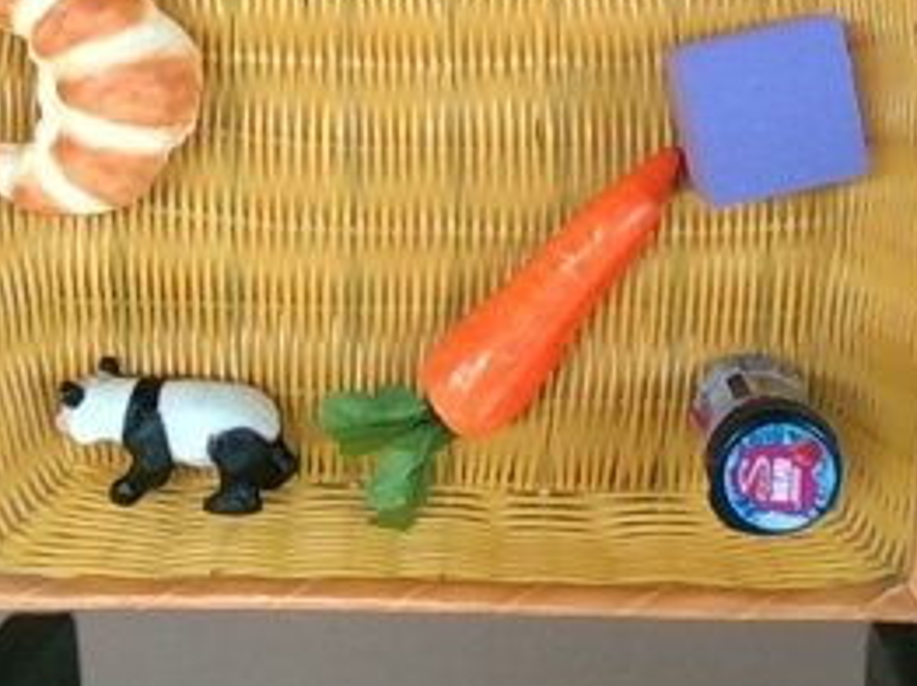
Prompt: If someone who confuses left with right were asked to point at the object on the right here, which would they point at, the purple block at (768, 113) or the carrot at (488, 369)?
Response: the carrot

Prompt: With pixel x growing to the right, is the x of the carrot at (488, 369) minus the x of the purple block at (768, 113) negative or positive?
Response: negative

